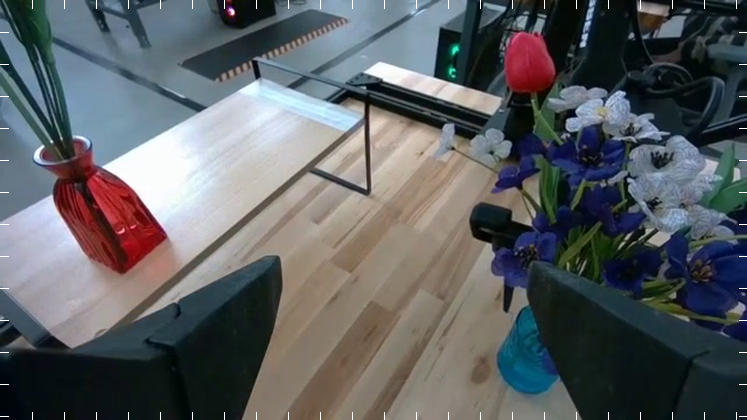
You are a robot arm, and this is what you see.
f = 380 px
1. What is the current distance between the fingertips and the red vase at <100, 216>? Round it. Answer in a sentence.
The straight-line distance between the gripper tips and the red vase at <100, 216> is 30 cm.
